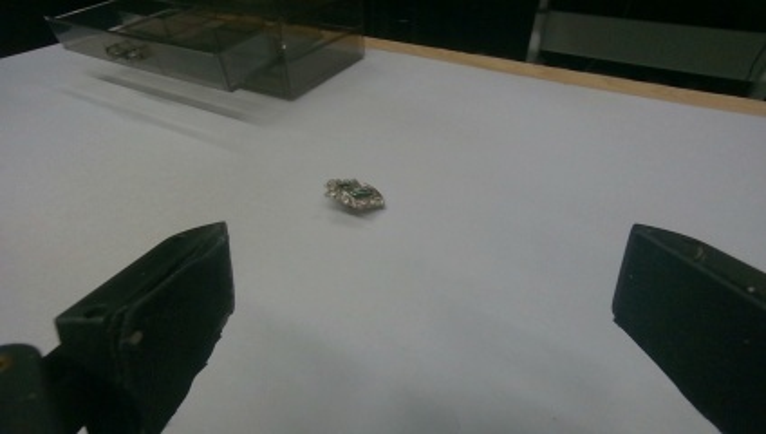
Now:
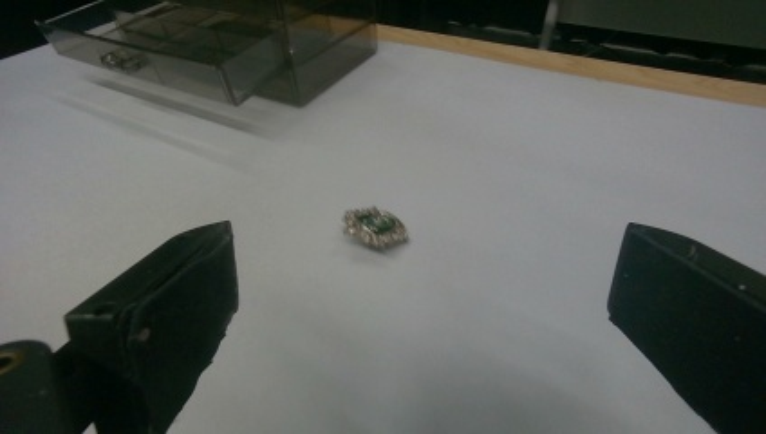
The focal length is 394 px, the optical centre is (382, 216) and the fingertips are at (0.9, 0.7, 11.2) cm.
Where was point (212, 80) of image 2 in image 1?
[209, 67]
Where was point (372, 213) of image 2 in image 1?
[353, 183]
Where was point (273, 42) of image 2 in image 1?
[267, 40]
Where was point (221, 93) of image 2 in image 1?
[217, 78]
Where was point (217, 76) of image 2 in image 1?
[215, 63]
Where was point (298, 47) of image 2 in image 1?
[291, 46]
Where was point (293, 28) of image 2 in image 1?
[287, 27]
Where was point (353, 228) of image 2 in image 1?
[334, 192]
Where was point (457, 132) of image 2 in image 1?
[436, 123]
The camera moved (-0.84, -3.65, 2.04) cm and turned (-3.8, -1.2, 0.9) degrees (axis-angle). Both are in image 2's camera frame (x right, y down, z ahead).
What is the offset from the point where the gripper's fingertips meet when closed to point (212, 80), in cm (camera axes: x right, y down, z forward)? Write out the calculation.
Match in image 1: (209, 67)
Lens distortion: small
Without the rotation = (209, 67) rotated by (3.8, 1.2, -0.9) degrees = (212, 41)
Shift in y = 41 - 80 = -39 px
Pixels from centre = 41 - 216 = -175 px
Depth = (focal length * move down - pixels from centre * move ahead) / shift = (394 * (-3.65) - (-175) * 2.04) / (-39) = (-1438.1 - (-357)) / (-39) = -1081.1 / (-39) = 27.7 cm
Right of the camera = (x - centre x) * depth / focal length = (212 - 382) * 27.7 / 394 = -12.0 cm
Down from the camera = (y - centre y) * depth / focal length = (80 - 216) * 27.7 / 394 = -9.6 cm
From the fingertips = (right, down, depth) - fingertips = (-12.0, -9.6, 27.7) - (0.9, 0.7, 11.2) = (-12.9, -10.3, 16.5) cm
Between the fingers? no
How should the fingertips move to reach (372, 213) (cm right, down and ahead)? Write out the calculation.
Match in image 1: (353, 183)
Lens distortion: small
Without the rotation = (353, 183) rotated by (3.8, 1.2, -0.9) degrees = (360, 157)
Shift in y = 157 - 213 = -56 px
Pixels from centre = 157 - 216 = -59 px
Depth = (focal length * move down - pixels from centre * move ahead) / shift = (394 * (-3.65) - (-59) * 2.04) / (-56) = (-1438.1 - (-120.36)) / (-56) = -1317.74 / (-56) = 23.5 cm
Right of the camera = (x - centre x) * depth / focal length = (372 - 382) * 23.5 / 394 = -0.6 cm
Down from the camera = (y - centre y) * depth / focal length = (213 - 216) * 23.5 / 394 = -0.2 cm
From the fingertips = (right, down, depth) - fingertips = (-0.6, -0.2, 23.5) - (0.9, 0.7, 11.2) = (-1.5, -0.9, 12.3) cm
Between the fingers? no
